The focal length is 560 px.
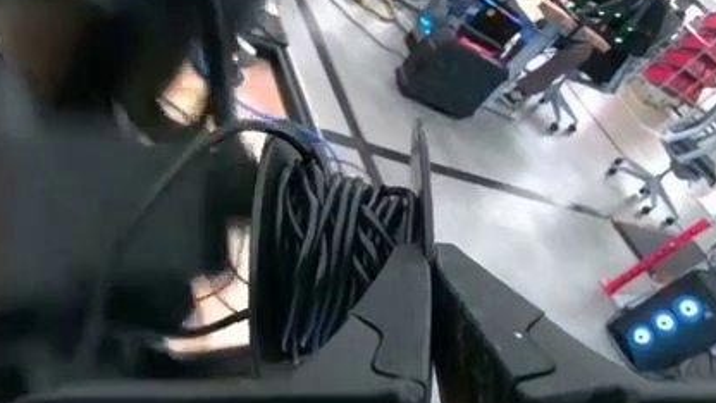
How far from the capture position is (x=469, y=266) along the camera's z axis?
9.0cm

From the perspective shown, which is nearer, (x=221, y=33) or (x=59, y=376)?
(x=59, y=376)

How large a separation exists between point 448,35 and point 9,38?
107.41 inches

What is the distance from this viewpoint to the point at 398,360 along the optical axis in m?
0.061

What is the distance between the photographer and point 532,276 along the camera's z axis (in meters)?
2.436

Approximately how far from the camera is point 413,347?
2.54 inches

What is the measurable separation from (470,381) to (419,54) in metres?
2.845

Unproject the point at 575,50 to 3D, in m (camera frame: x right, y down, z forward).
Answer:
(1.306, -0.903, 3.236)

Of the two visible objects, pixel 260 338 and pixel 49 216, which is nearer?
pixel 260 338

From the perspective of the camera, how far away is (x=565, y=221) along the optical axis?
3043 millimetres

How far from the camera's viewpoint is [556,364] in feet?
0.198

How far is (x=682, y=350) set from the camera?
7.755 ft

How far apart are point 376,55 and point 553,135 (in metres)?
1.621

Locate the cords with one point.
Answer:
[324,250]

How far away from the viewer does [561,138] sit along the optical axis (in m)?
3.921

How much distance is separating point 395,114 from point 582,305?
124.1 centimetres

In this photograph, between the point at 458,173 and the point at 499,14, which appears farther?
the point at 499,14

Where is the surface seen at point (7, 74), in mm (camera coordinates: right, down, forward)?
(-103, -37, 163)
